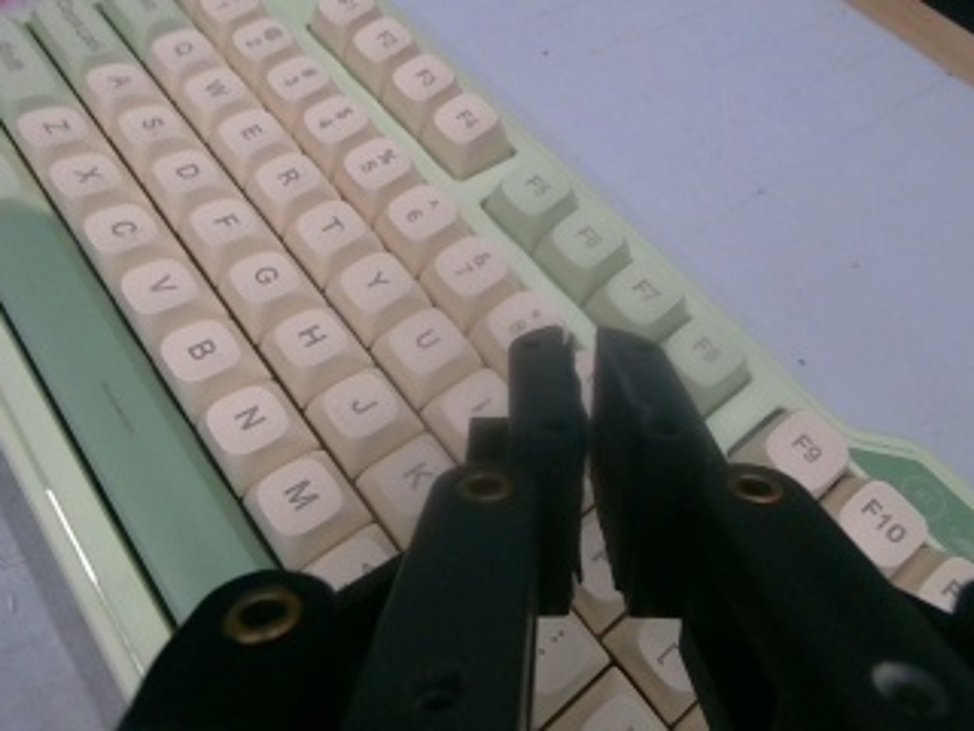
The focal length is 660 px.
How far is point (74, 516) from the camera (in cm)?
12.0
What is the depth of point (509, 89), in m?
0.24
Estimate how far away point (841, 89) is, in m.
0.28
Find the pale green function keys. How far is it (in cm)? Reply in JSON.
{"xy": [598, 251], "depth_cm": 15.3}
